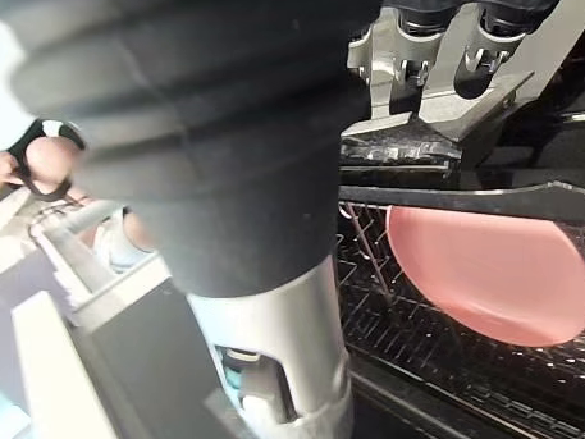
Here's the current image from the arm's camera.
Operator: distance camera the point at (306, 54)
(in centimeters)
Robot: 5.3
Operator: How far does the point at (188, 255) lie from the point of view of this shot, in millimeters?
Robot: 67
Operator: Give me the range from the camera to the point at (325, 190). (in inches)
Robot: 2.6
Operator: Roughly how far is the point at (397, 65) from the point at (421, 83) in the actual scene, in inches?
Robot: 0.6
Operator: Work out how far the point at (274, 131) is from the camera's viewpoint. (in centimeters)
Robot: 5.5
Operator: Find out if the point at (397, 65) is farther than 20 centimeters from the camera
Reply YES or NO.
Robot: NO
